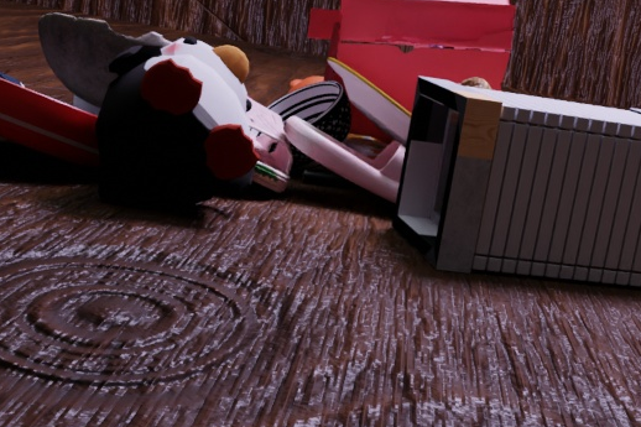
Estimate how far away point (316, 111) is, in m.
1.24
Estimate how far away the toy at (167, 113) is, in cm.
102.0
